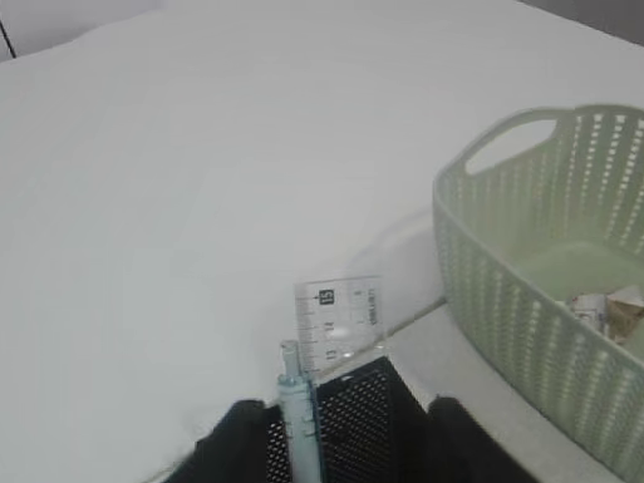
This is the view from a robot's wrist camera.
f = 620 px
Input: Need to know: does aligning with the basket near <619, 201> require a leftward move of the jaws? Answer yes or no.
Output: no
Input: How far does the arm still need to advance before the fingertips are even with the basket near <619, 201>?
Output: about 0.272m
